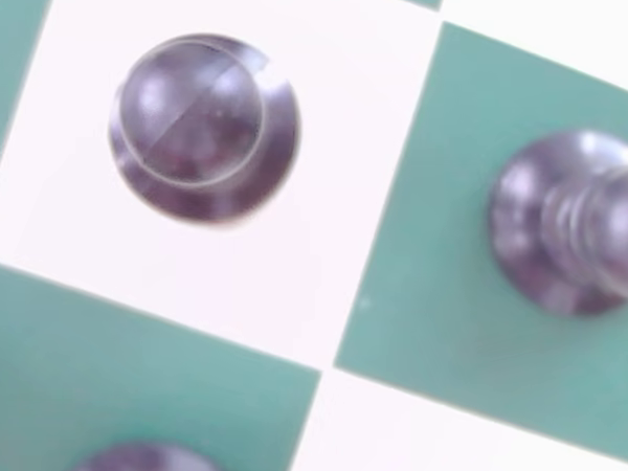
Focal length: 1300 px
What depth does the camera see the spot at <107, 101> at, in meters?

0.125

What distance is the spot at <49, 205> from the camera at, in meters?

0.125

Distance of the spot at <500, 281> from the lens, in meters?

0.127

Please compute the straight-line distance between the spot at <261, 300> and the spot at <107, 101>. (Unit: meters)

0.025

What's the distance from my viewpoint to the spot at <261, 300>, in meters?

0.127

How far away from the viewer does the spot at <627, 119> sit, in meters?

0.127

